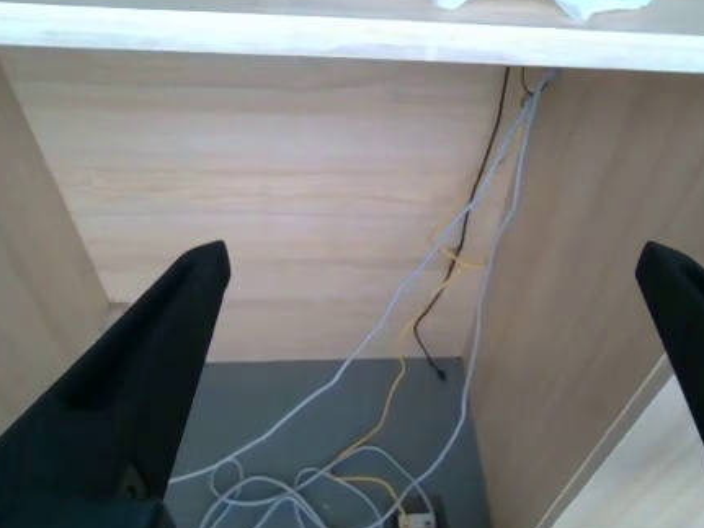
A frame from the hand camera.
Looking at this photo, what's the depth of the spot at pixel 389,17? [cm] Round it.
26 centimetres

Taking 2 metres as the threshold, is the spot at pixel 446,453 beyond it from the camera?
no

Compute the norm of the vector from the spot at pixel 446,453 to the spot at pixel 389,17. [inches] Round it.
38 inches

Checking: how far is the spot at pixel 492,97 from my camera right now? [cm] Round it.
79 centimetres

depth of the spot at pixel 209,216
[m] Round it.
0.94 metres

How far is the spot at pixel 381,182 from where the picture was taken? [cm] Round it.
90 centimetres

